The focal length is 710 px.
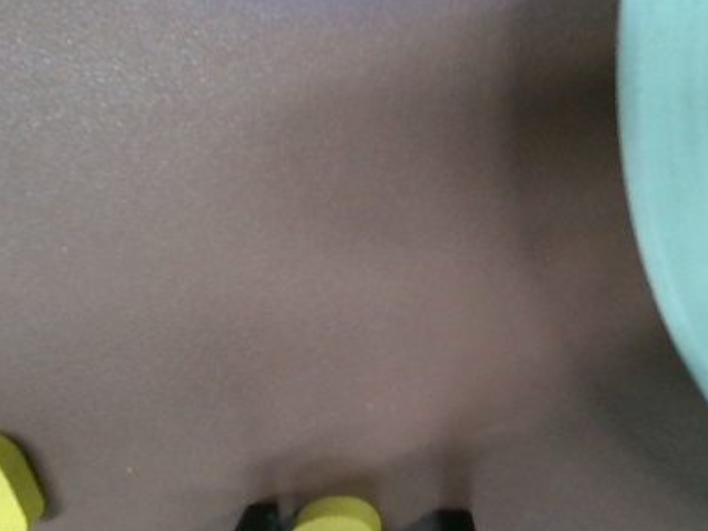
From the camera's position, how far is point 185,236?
141mm

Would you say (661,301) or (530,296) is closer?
(661,301)

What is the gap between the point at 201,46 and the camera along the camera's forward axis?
0.429ft

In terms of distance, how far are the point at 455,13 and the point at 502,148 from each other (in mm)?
25

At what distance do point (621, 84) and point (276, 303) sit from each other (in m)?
0.077

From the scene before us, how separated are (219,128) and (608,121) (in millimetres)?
71

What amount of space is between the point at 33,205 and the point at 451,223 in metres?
0.081

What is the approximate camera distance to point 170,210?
140 millimetres

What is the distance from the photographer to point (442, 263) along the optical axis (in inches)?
5.36

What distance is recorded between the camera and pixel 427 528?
0.152 m

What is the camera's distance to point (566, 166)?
12.8 centimetres

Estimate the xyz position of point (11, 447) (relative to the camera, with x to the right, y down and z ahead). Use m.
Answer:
(-0.074, 0.040, 0.156)

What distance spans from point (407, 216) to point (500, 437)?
50 mm

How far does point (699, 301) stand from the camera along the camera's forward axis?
109mm

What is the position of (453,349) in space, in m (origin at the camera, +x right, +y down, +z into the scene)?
(0.020, 0.017, 0.140)

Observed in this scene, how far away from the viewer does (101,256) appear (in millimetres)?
144

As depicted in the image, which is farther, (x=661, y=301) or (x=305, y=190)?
(x=305, y=190)

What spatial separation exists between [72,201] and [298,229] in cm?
4.4

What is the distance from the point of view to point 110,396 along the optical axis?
152 mm

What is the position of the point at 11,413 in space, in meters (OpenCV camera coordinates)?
(-0.073, 0.032, 0.156)

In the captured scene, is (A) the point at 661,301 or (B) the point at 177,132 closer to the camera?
(A) the point at 661,301
